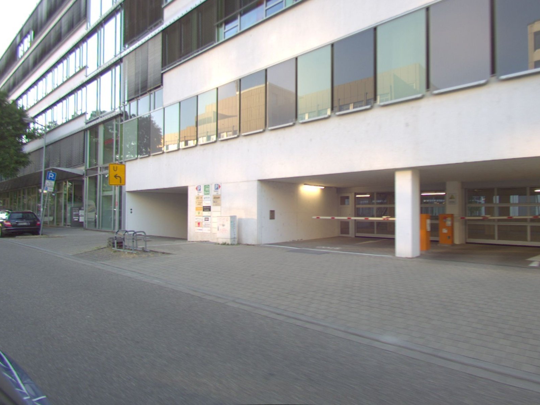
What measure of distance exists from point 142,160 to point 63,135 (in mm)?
12954

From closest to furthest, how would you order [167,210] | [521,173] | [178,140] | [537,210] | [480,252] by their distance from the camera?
[480,252] < [521,173] < [537,210] < [178,140] < [167,210]

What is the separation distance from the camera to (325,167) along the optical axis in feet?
33.6

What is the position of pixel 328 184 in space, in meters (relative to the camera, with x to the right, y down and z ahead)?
(2.56, -0.75, 14.52)

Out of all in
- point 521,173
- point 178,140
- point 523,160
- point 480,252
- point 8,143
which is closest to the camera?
point 523,160

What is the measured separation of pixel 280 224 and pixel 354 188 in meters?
4.51

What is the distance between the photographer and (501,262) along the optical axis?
750 cm

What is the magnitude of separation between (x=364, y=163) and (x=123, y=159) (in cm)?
1504

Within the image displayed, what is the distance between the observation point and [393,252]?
9.40 m

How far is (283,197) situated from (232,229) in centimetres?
243

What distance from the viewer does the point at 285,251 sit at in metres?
10.2

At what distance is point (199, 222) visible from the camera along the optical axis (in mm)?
14581

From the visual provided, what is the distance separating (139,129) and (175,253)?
42.2ft

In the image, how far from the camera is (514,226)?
11541mm

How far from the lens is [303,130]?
35.7 feet

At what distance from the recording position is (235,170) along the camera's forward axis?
13.0 m

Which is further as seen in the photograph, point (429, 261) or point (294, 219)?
point (294, 219)

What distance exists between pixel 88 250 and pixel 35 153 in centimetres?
2606

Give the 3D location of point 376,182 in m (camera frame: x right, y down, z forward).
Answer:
(4.26, -0.77, 13.40)

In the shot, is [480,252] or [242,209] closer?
[480,252]

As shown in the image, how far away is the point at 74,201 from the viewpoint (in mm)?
26464

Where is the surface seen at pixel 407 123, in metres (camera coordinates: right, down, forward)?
(3.54, -1.99, 8.59)

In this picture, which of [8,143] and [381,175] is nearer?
[381,175]
